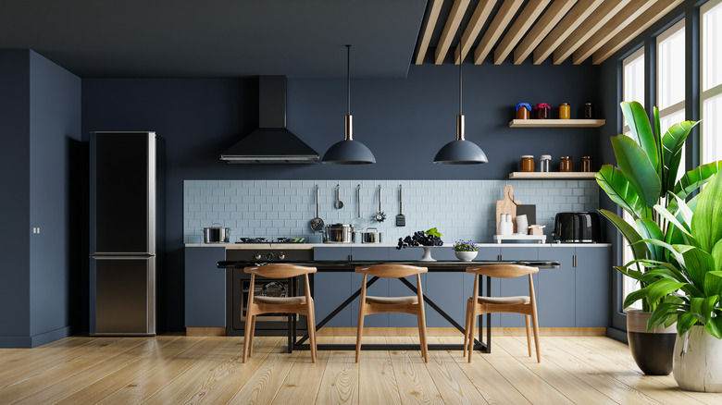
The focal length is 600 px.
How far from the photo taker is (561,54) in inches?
252

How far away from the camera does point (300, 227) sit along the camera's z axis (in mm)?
6723

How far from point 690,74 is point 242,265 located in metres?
3.85

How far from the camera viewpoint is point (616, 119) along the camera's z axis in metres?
6.19

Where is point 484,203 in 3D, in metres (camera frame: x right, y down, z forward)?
(1.39, 0.02, 6.70)

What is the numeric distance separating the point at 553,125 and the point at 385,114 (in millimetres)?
1855

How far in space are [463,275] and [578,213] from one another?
4.63 feet

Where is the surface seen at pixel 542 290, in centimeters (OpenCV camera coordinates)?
(187, 91, 612)

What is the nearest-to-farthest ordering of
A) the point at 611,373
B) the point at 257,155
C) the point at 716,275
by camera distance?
the point at 716,275, the point at 611,373, the point at 257,155

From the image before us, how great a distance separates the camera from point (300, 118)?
6.76m

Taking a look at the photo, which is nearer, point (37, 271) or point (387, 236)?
point (37, 271)

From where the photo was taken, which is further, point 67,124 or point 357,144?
point 67,124

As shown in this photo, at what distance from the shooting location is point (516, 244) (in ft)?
20.2

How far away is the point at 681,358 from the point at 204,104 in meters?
5.24

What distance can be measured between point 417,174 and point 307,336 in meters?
2.39

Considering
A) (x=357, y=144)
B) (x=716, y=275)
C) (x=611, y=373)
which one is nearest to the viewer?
(x=716, y=275)

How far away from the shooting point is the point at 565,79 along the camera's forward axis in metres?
6.73

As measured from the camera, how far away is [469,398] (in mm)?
3582

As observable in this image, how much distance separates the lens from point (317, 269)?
470cm

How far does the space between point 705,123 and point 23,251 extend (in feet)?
19.5

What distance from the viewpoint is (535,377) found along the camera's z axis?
13.7ft

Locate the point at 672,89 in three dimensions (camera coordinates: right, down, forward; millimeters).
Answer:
(2698, -982, 5172)
